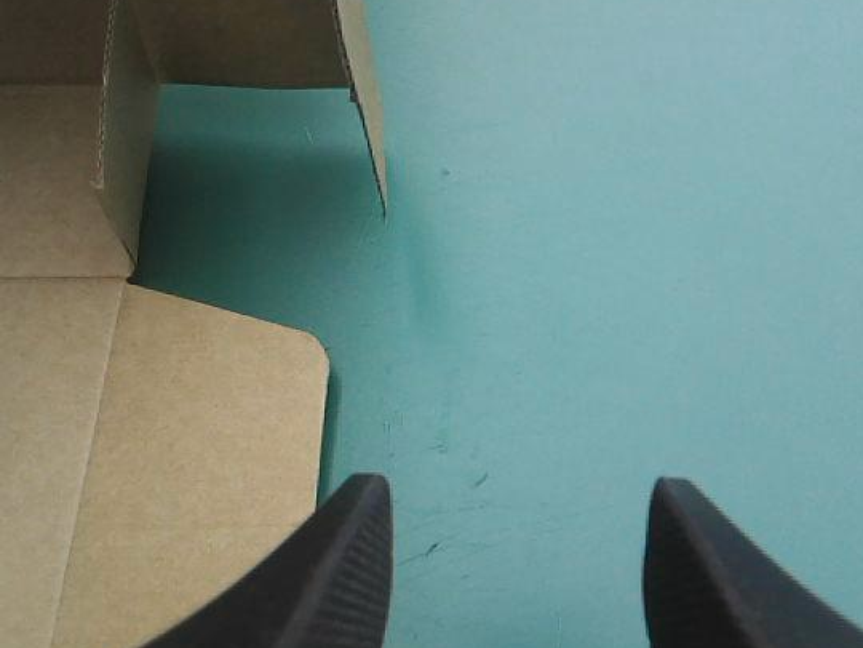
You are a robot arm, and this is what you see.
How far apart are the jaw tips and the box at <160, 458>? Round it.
around 10 inches
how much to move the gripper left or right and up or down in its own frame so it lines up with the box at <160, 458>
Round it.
left 6 inches, down 4 inches
